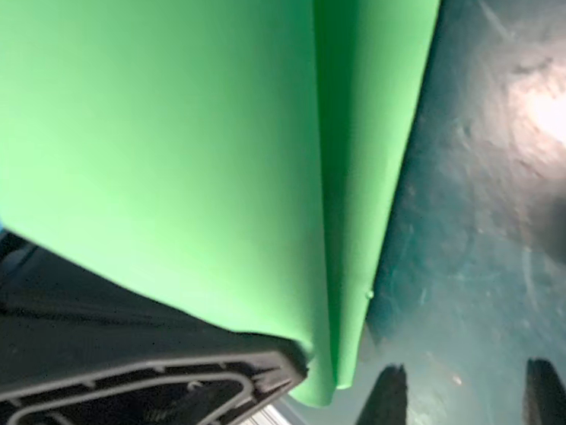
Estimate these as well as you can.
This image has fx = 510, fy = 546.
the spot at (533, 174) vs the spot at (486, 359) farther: the spot at (486, 359)
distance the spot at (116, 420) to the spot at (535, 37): 14.7 cm
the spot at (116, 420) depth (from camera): 17.1 cm
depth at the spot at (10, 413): 15.7 cm
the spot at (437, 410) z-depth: 16.9 cm
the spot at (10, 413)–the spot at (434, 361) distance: 10.4 cm
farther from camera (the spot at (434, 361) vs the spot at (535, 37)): the spot at (434, 361)
